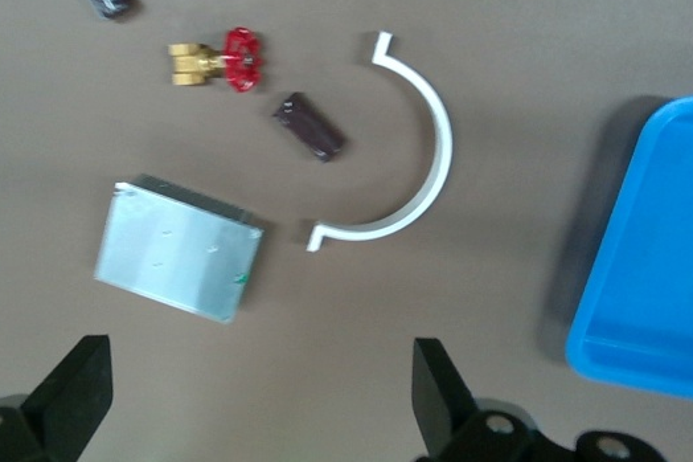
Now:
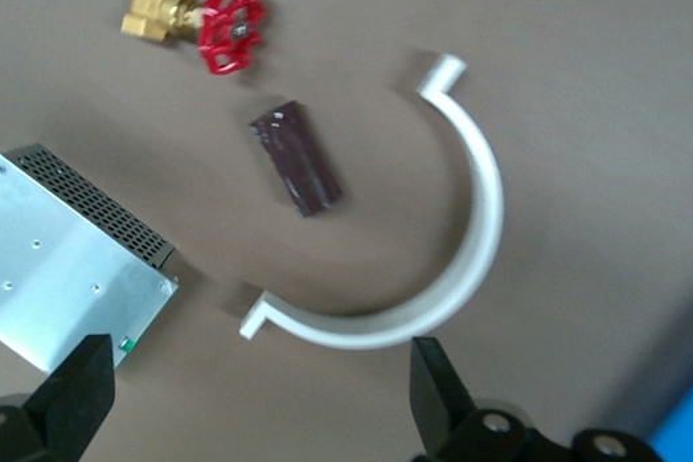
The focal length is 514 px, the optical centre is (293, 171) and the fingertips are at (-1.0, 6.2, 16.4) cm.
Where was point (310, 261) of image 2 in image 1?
[339, 191]
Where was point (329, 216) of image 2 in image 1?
[342, 157]
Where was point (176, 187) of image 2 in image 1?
[238, 171]
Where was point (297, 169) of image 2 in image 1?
[311, 134]
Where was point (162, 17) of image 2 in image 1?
[197, 69]
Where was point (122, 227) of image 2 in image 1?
[215, 207]
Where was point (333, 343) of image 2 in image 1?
[372, 237]
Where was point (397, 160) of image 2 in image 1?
[373, 107]
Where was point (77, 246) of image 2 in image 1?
[192, 227]
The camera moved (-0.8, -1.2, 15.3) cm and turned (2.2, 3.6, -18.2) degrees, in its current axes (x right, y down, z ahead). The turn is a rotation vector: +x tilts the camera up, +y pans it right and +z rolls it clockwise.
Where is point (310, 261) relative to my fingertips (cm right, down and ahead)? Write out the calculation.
Match in image 1: (339, 191)
Lens distortion: small
Corrected for the turn = (339, 191) rotated by (-2.2, -3.6, 18.2) degrees = (296, 219)
Shift in y = 219 - 261 = -42 px
Pixels from centre = 219 - 171 = 48 px
Depth = (focal length · move down - pixels from centre · move ahead) / shift = (514 · (-1.2) - 48 · 15.3) / (-42) = (-616.8 - 734.4) / (-42) = -1351.2 / (-42) = 32.2 cm
Right of the camera = (x - centre x) · depth / focal length = (310 - 293) · 32.2 / 514 = 1.1 cm
Down from the camera = (y - centre y) · depth / focal length = (261 - 171) · 32.2 / 514 = 5.6 cm
Offset = (right, down, depth) - fingertips = (1.1, 5.6, 32.2) - (-1.0, 6.2, 16.4) = (2.1, -0.6, 15.8) cm
Between the fingers? no
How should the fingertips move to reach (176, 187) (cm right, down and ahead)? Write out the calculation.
Match in image 1: (238, 171)
Lens distortion: small
Corrected for the turn = (238, 171) rotated by (-2.2, -3.6, 18.2) degrees = (205, 168)
Shift in x = 205 - 176 = 29 px
Pixels from centre = 205 - 293 = -88 px
Depth = (focal length · move right - pixels from centre · move ahead) / shift = (514 · (-0.8) - (-88) · 15.3) / 29 = (-411.2 - (-1346.4)) / 29 = 935.2 / 29 = 32.2 cm
Right of the camera = (x - centre x) · depth / focal length = (176 - 293) · 32.2 / 514 = -7.3 cm
Down from the camera = (y - centre y) · depth / focal length = (187 - 171) · 32.2 / 514 = 1.0 cm
Offset = (right, down, depth) - fingertips = (-7.3, 1.0, 32.2) - (-1.0, 6.2, 16.4) = (-6.3, -5.2, 15.8) cm
Between the fingers? no
